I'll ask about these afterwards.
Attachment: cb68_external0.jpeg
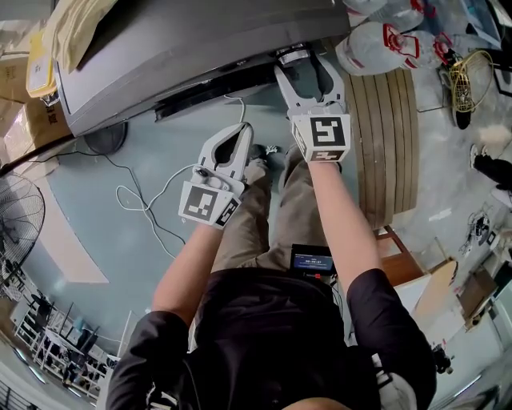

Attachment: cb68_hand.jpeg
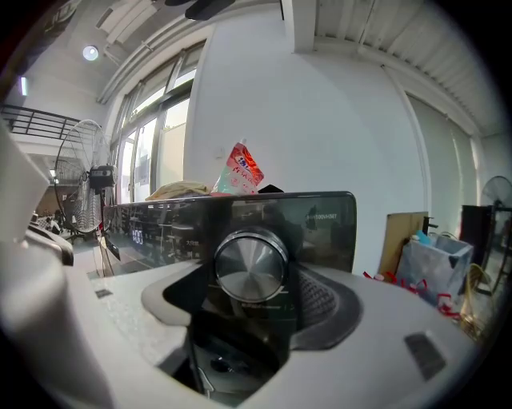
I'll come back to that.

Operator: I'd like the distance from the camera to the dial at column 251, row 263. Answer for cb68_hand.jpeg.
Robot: It's 8.0 cm away.
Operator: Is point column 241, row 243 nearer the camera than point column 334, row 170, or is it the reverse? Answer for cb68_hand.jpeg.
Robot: Point column 241, row 243 is the nearer one.
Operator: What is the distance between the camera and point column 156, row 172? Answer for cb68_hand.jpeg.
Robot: Estimated at 155.0 cm.
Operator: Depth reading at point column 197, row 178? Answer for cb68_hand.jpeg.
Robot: Somewhere near 99.2 cm.
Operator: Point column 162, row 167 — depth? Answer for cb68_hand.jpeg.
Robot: About 151.7 cm from the camera.
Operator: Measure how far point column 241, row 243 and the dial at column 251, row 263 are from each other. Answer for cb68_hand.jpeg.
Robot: Best guess: 1.6 cm.
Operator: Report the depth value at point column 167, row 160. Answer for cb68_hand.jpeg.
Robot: About 147.8 cm from the camera.
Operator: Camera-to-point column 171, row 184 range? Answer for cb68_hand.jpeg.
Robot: About 37.8 cm.
